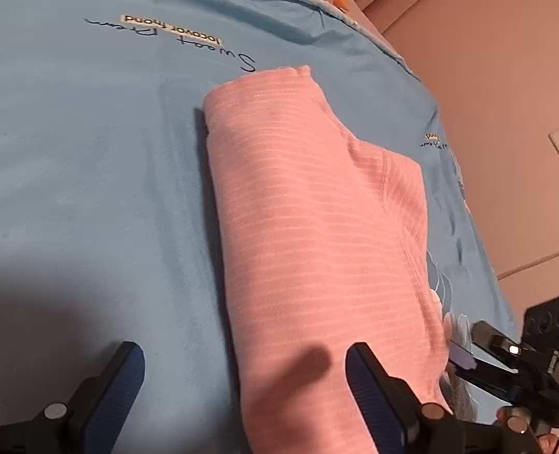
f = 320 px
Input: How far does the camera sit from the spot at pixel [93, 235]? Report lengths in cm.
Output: 11.9 cm
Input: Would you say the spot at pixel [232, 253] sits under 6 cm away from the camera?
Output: no
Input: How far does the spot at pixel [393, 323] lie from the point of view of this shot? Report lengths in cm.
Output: 17.2 cm
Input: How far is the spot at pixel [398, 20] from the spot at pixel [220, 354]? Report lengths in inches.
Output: 67.1 in
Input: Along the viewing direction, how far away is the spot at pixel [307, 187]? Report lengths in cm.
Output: 16.5 cm
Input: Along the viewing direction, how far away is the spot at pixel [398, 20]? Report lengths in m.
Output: 1.268 m
